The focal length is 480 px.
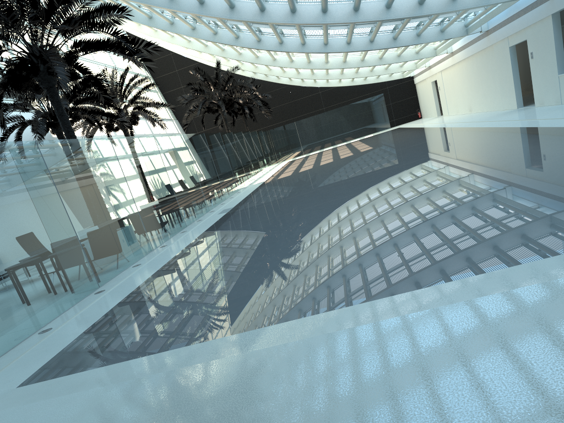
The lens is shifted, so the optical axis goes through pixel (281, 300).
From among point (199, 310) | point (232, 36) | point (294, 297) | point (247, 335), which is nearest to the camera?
point (247, 335)

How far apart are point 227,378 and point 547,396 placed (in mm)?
2060

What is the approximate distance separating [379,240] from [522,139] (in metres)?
6.85

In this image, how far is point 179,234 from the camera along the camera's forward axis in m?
12.9

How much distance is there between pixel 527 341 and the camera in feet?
9.04

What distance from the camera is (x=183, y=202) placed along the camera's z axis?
14.3 metres

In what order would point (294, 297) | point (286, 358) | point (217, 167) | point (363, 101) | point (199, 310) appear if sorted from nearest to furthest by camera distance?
1. point (286, 358)
2. point (294, 297)
3. point (199, 310)
4. point (217, 167)
5. point (363, 101)

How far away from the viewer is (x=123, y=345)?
5.17 meters

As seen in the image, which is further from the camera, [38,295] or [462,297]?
[38,295]

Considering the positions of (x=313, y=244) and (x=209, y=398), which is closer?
(x=209, y=398)

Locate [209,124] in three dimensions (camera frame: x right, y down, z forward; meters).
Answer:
(-6.00, -14.65, 39.81)

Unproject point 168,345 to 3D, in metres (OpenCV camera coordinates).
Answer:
(-1.11, 0.43, 4.72)

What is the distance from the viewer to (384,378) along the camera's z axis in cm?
285

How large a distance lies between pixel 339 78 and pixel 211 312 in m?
30.6

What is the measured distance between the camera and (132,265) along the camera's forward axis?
1008cm

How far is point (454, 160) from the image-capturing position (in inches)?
429

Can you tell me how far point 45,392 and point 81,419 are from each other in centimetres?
111

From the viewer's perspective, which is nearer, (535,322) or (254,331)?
(535,322)

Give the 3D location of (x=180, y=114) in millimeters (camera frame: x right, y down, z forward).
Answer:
(-8368, -15448, 39760)

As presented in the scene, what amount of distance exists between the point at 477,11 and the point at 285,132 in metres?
21.4

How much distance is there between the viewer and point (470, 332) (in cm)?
305

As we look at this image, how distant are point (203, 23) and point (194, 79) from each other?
21.9 metres

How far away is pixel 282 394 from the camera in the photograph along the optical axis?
3035 mm
